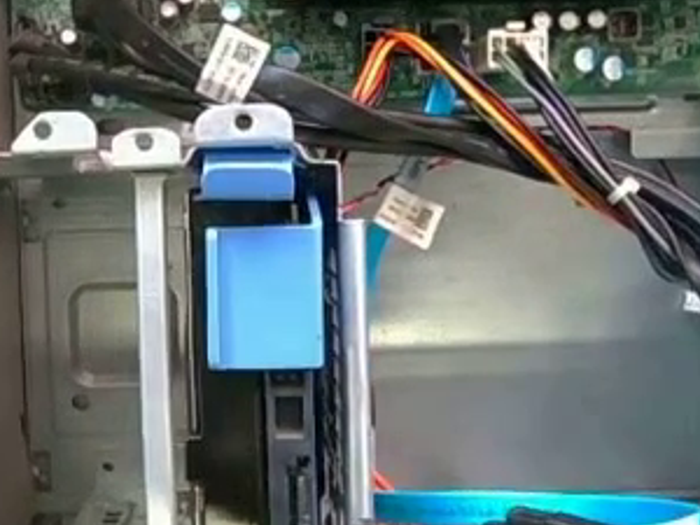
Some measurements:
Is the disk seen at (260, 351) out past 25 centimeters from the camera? no
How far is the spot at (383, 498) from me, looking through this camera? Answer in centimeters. 22.1 centimeters
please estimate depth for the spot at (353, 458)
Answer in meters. 0.182 meters
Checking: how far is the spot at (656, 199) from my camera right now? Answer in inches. 10.4 inches
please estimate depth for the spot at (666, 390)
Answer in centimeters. 34.4 centimeters
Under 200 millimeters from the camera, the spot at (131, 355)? no
